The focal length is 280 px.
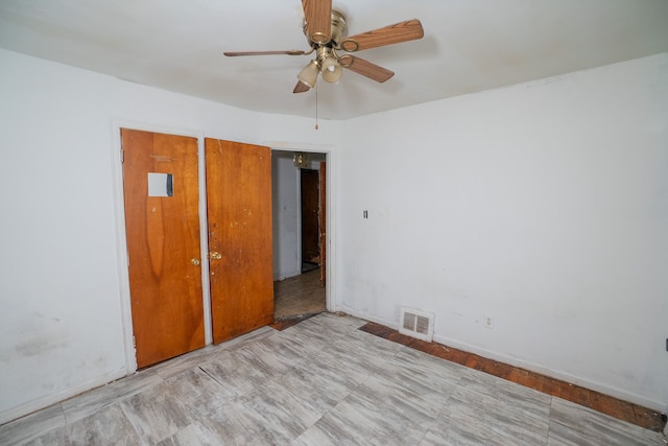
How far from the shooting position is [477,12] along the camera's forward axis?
1451mm

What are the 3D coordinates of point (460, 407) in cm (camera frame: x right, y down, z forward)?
(91, 133, 202)

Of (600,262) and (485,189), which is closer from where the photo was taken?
(600,262)

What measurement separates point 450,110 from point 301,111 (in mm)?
1573

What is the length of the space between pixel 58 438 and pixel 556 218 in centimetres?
385

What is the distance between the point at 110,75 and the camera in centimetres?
222

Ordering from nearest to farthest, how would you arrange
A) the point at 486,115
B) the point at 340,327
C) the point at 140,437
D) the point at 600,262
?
the point at 140,437 → the point at 600,262 → the point at 486,115 → the point at 340,327

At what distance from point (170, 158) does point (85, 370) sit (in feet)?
5.98

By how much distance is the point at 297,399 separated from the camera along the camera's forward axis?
2.10 meters

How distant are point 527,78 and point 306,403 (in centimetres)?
307

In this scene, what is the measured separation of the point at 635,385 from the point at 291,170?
488cm

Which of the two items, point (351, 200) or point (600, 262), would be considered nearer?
point (600, 262)

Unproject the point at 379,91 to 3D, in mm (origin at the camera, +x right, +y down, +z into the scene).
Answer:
(411, -1191, 2541)

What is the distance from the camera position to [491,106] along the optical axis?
2516 mm

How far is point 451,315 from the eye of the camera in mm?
2861

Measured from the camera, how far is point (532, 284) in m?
2.40

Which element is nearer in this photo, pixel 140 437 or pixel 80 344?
pixel 140 437

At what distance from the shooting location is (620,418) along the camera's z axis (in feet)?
6.29

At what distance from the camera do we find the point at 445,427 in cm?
185

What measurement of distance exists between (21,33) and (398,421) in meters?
3.36

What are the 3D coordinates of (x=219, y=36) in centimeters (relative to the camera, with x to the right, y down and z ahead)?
(-68, -112, 168)

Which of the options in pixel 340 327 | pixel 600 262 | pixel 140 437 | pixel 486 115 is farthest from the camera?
pixel 340 327

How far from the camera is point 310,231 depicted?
6238 millimetres
